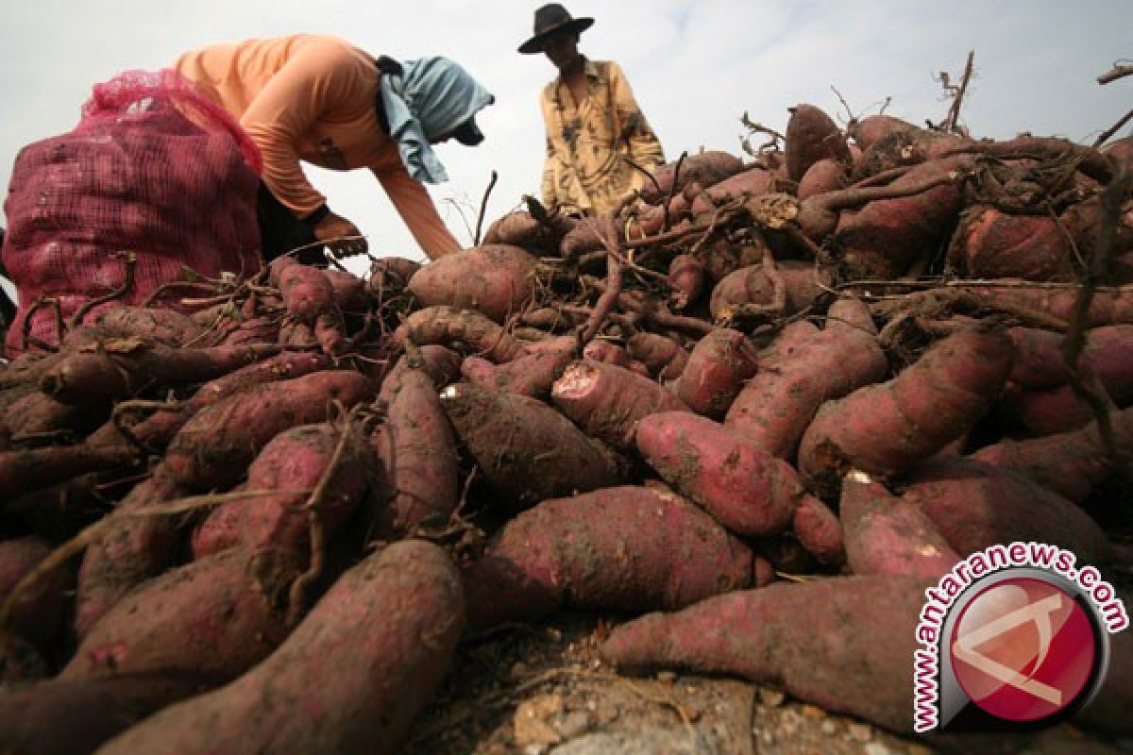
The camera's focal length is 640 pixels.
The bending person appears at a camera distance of 1.79 m.
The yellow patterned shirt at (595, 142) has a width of 0.50 m.
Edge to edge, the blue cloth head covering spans 0.26 m.
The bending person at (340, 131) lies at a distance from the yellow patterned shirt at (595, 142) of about 0.78 m.
